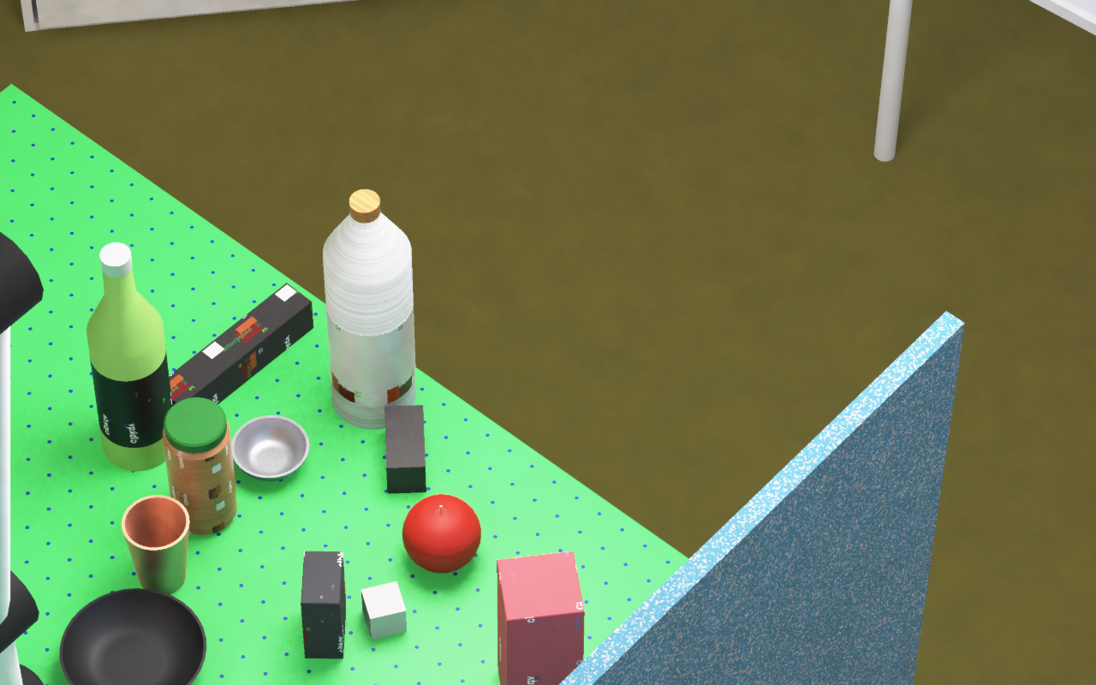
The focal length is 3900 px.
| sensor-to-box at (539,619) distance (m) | 3.65 |
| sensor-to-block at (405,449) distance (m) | 3.95 |
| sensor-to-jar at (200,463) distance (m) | 3.83 |
